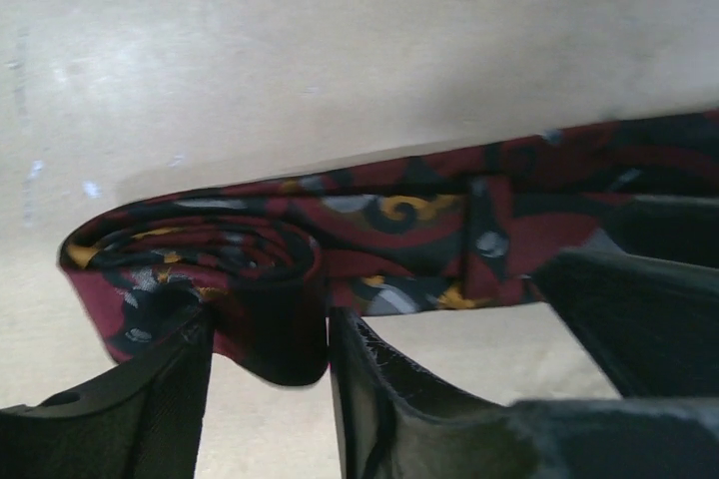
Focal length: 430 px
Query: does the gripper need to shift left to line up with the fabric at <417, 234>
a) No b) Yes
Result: a
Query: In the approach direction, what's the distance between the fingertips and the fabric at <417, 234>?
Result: 2.1 centimetres.
